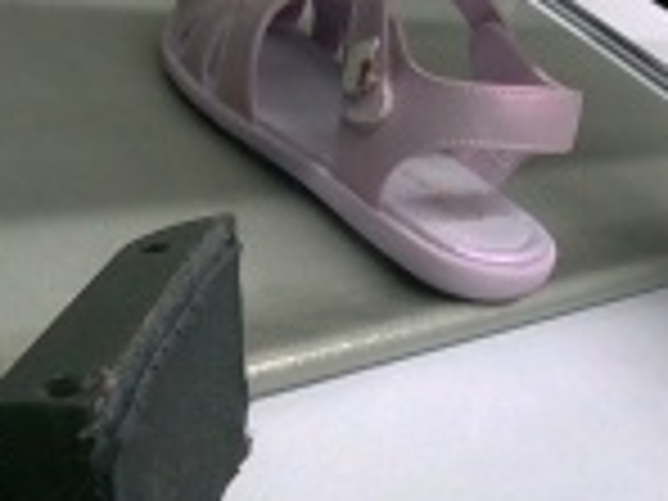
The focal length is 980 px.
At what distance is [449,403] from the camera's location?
9.97 inches

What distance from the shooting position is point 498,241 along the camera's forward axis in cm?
27.9

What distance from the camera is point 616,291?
1.039 feet

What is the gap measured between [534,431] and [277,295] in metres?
0.08

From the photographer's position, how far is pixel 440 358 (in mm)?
267

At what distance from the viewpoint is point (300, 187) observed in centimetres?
31.2

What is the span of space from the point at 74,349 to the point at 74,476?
0.035ft

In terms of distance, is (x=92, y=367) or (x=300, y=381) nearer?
(x=92, y=367)

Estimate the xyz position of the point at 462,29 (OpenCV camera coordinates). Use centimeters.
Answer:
(6.4, -10.9, 47.3)

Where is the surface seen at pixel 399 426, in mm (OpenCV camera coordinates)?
(17, 43, 242)

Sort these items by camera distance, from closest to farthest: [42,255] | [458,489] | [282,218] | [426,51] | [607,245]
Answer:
[458,489]
[42,255]
[282,218]
[607,245]
[426,51]

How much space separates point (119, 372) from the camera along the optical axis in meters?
0.08

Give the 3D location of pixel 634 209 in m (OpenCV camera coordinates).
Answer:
(0.118, -0.016, 0.373)

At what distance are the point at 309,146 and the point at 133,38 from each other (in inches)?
3.88

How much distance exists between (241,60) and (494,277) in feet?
0.36

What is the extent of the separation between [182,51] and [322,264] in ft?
0.33

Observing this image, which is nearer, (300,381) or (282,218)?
(300,381)

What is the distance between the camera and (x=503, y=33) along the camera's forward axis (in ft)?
0.99

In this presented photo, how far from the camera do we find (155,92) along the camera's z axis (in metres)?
0.33

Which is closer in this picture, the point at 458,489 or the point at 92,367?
the point at 92,367

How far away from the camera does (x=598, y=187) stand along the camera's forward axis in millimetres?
377

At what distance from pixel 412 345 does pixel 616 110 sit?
0.777 ft

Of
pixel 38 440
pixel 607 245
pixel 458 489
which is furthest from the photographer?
pixel 607 245
